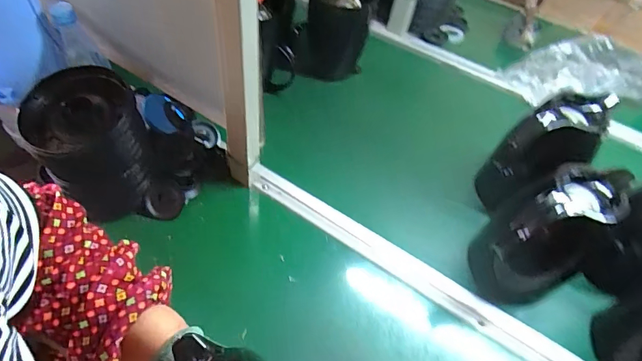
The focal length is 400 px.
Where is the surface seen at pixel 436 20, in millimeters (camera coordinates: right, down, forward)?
(277, -386, 992)

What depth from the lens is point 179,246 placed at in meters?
0.60

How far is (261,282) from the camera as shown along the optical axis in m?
0.60

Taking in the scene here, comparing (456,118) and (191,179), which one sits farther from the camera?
(456,118)

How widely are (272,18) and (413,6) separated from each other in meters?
0.42

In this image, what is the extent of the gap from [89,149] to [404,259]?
0.48 metres

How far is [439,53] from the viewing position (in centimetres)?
96.7

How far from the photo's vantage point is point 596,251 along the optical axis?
0.54 meters

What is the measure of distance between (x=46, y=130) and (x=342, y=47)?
1.819ft

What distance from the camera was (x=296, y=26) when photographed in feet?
2.66

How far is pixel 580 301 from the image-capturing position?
630 mm

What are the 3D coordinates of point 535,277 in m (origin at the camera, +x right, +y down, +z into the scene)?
(0.294, 0.134, 0.581)

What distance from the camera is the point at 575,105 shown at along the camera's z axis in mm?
615

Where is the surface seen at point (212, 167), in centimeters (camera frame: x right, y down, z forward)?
(-18.7, -2.2, 68.2)

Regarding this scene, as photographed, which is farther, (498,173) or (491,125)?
(491,125)

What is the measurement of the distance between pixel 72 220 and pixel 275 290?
304 millimetres

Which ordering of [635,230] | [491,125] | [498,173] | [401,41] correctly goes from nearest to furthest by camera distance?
[635,230] < [498,173] < [401,41] < [491,125]

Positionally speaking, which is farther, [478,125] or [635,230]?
[478,125]

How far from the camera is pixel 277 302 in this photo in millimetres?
584

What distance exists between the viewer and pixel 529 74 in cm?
92.6

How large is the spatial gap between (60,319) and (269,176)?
399mm

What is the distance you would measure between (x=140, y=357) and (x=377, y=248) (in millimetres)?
390

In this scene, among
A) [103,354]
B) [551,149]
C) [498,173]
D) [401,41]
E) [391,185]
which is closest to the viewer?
[103,354]
